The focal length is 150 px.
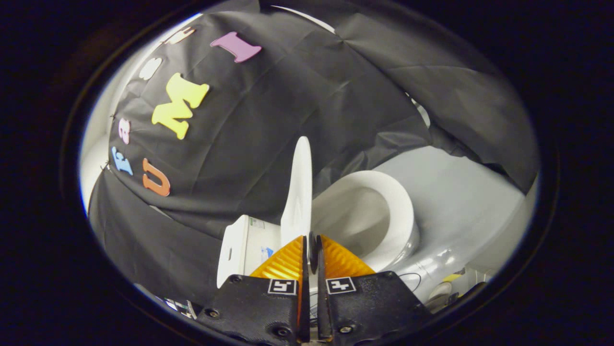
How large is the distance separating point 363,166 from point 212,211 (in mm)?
1225

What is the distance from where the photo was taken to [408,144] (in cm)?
78.8

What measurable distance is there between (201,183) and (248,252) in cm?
73.5

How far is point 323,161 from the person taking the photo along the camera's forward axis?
39.43 inches

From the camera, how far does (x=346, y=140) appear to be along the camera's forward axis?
0.920 metres

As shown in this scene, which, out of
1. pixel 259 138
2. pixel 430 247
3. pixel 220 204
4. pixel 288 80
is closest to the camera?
pixel 430 247

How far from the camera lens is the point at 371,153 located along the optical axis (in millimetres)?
971

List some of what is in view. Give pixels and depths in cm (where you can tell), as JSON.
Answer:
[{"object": "toilet lid", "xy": [298, 192]}, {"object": "black cloth wall", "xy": [297, 96], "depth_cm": 70.0}, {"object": "tank", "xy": [244, 245], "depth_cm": 42.2}, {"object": "open bowl", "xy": [369, 221]}]

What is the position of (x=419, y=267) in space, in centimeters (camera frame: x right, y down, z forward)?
(43.3, 42.8, 38.4)

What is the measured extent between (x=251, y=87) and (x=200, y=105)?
0.293 meters

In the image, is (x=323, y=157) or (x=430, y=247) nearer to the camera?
(x=430, y=247)

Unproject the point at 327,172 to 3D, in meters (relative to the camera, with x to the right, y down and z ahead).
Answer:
(0.115, -0.022, 1.083)

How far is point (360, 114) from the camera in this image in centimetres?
77.9

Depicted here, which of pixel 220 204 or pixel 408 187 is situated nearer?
pixel 408 187

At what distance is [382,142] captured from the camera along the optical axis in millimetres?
882

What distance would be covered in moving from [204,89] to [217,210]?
98.8cm

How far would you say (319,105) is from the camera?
2.489 ft

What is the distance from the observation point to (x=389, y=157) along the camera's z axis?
0.907 metres
